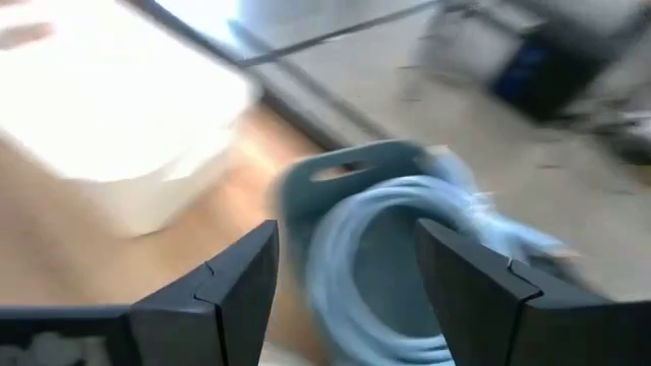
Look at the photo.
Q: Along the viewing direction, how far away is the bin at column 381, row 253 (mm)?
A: Approx. 285 mm.
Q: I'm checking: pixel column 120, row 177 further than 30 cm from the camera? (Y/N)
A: N.
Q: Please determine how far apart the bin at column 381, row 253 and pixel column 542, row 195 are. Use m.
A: Approx. 1.854 m.
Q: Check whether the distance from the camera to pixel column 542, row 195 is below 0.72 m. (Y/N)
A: N.
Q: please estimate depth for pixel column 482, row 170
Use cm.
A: Approx. 177.1 cm.
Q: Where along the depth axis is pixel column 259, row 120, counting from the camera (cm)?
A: Approx. 36.3 cm.
